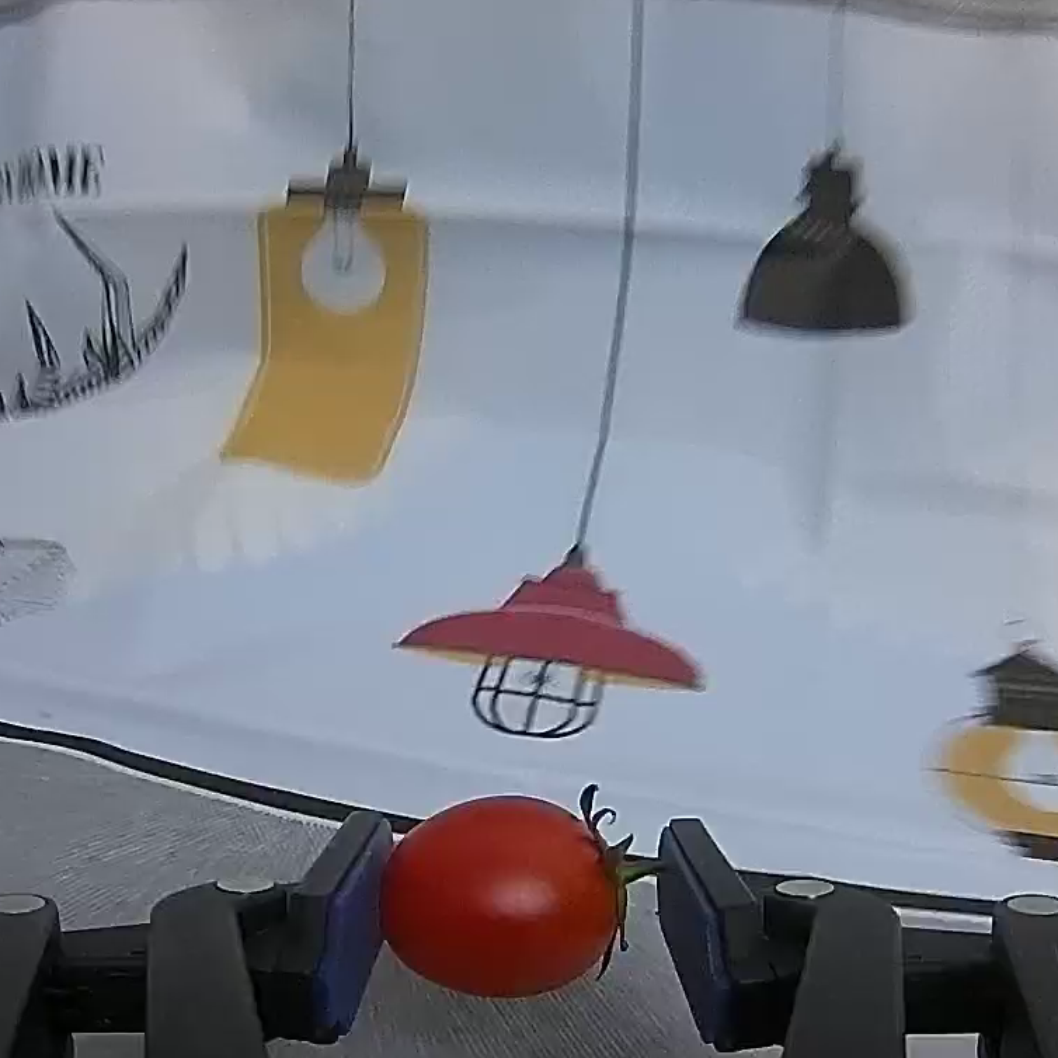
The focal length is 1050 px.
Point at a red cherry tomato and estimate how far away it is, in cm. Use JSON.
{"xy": [498, 895], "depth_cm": 12.6}
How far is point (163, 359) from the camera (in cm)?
36.3
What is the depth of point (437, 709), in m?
0.267
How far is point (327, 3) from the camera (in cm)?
31.9
